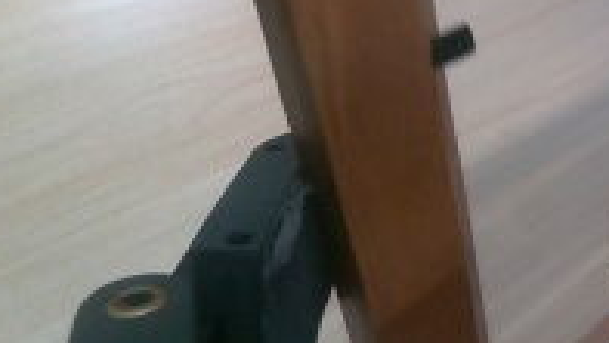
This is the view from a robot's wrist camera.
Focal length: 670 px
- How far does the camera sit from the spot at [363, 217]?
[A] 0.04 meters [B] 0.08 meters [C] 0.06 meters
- [B]
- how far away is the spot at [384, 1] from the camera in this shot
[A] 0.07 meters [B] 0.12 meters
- [A]
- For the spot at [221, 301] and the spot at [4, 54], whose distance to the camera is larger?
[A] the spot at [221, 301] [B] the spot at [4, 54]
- [B]
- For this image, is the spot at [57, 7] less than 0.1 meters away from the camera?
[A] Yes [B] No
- [B]
